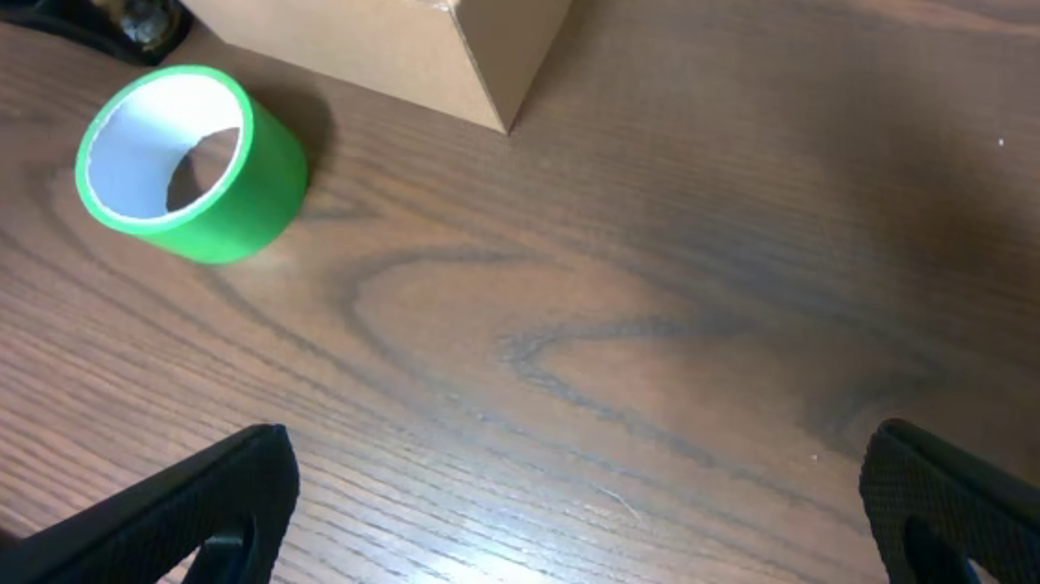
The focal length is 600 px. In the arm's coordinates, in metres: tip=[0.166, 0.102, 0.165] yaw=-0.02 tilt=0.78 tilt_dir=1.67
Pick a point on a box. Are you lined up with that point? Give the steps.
Box: at (447, 56)
Where the gripper would land if lowered vertically: (621, 466)
Error right in the picture ≈ -0.069 m
Error up in the picture ≈ 0.168 m
Picture right, in the arm's axes = (cos(yaw), sin(yaw)) = (cos(-0.02), sin(-0.02)) = (1.000, -0.020)
Picture up, in the arm's axes = (-sin(yaw), cos(yaw)) = (0.020, 1.000)
Move = error right × picture right + error up × picture up = -0.069 × (1.000, -0.020) + 0.168 × (0.020, 1.000) = (-0.066, 0.169) m
New position = tip + move = (0.166, 0.102) + (-0.066, 0.169) = (0.100, 0.271) m
Distance to move = √((-0.066)² + 0.169²) = 0.181 m
Lined up (within 0.02 m)? 0.181 ≥ 0.02, so no
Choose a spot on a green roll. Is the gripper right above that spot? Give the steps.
Green roll: at (185, 104)
Where the gripper would land if lowered vertically: (621, 466)
Error right in the picture ≈ -0.222 m
Error up in the picture ≈ 0.175 m
Picture right, in the arm's axes = (cos(yaw), sin(yaw)) = (cos(-0.02), sin(-0.02)) = (1.000, -0.020)
Picture up, in the arm's axes = (-sin(yaw), cos(yaw)) = (0.020, 1.000)
Move = error right × picture right + error up × picture up = -0.222 × (1.000, -0.020) + 0.175 × (0.020, 1.000) = (-0.218, 0.179) m
New position = tip + move = (0.166, 0.102) + (-0.218, 0.179) = (-0.052, 0.281) m
Distance to move = √((-0.218)² + 0.179²) = 0.282 m
Lined up (within 0.02 m)? 0.282 ≥ 0.02, so no
